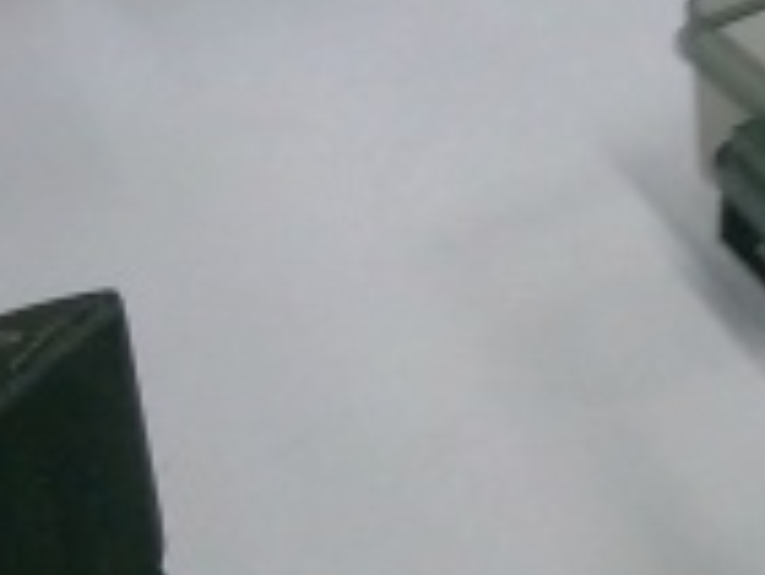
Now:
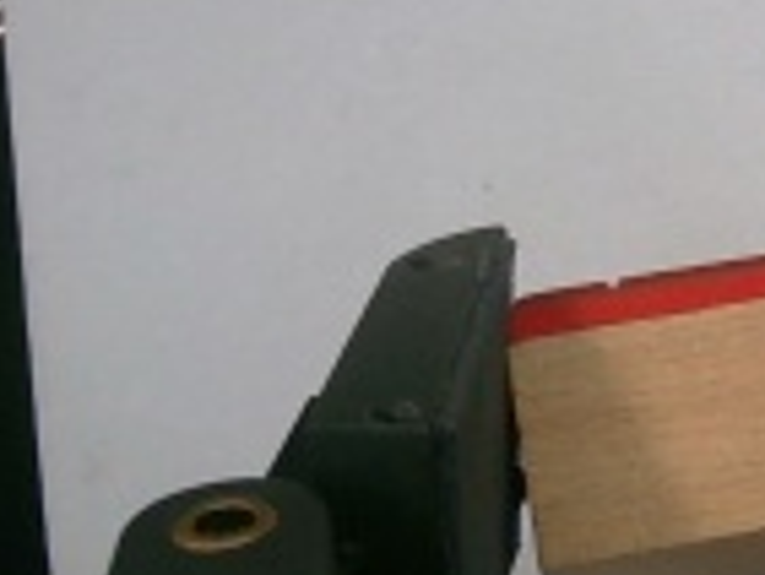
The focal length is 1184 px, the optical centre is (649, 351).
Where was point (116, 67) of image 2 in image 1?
out of view
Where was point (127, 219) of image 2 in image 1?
out of view
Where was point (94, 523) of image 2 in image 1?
out of view
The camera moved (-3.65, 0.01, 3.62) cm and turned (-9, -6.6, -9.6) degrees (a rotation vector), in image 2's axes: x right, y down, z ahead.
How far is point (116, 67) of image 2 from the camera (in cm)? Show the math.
In image 1: out of view, so can't triangulate
Depth by eye ≈ 19.7 cm
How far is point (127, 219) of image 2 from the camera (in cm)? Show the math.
In image 1: out of view, so can't triangulate
Depth by eye ≈ 17.9 cm
